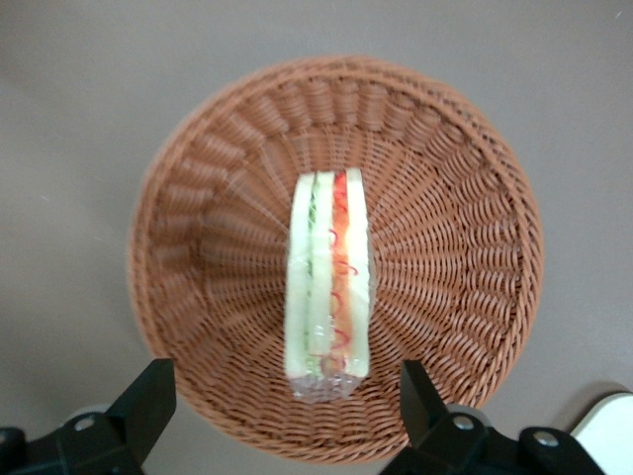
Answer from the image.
Does the basket located at (198, 228) lie closer to the camera than the sandwich, or farther from it?
Answer: farther
For a robot that picked up the sandwich, which way would it carry it to reach the basket located at (198, 228), left or right in the frame?
Answer: left
